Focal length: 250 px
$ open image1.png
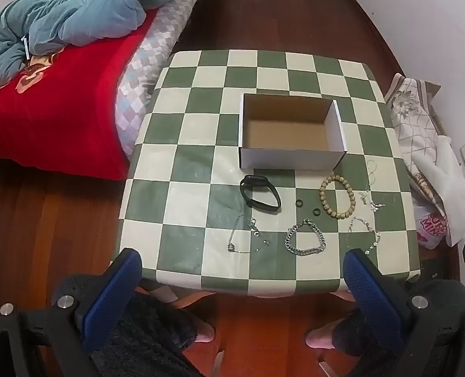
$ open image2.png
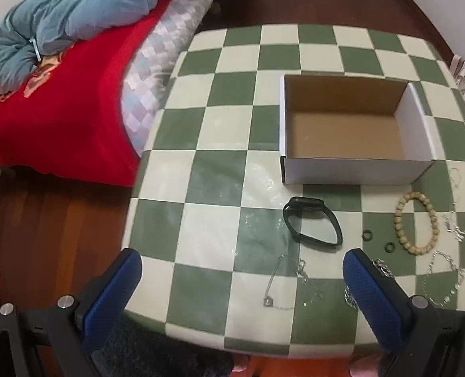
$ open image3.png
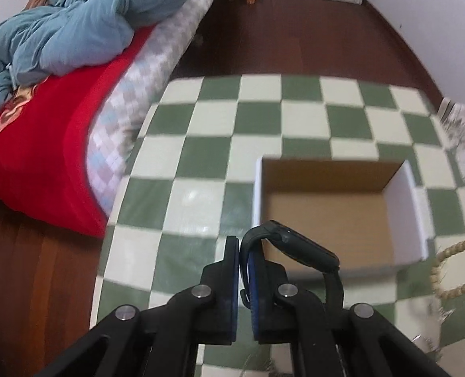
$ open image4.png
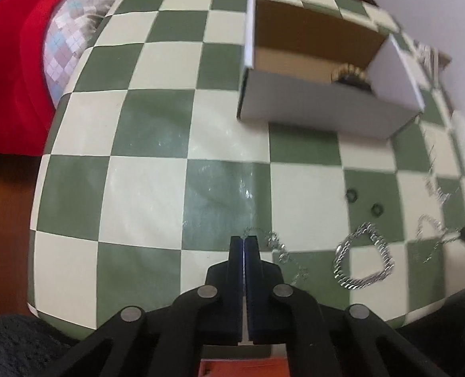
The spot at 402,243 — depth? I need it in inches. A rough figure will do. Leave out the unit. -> 8
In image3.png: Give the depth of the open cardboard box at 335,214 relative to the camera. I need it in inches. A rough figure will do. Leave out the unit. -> 12
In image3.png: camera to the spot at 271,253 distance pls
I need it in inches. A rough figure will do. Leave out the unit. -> 10
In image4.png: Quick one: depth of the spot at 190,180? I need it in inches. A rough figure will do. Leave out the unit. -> 8
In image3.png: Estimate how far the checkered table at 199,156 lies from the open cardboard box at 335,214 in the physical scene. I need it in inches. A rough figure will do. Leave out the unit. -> 8
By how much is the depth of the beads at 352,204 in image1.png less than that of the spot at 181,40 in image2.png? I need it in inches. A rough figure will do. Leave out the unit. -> 4
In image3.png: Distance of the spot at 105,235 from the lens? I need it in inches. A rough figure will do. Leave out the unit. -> 13
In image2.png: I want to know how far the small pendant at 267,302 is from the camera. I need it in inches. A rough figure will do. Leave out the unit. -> 10
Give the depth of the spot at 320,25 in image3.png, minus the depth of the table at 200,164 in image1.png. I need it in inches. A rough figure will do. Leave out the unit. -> 36
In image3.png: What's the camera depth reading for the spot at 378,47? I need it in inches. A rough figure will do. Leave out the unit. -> 47
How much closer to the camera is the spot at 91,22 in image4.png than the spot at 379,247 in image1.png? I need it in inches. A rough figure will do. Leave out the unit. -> 4
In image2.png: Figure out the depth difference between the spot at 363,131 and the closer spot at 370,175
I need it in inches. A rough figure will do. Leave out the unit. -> 2
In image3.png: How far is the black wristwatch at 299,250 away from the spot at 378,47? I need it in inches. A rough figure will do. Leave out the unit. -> 67
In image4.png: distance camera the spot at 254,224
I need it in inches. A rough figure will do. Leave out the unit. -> 8
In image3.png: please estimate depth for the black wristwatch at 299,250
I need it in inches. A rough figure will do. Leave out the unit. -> 4
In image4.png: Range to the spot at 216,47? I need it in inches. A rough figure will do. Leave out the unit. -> 10
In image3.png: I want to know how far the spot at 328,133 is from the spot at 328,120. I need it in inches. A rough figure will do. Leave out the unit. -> 1
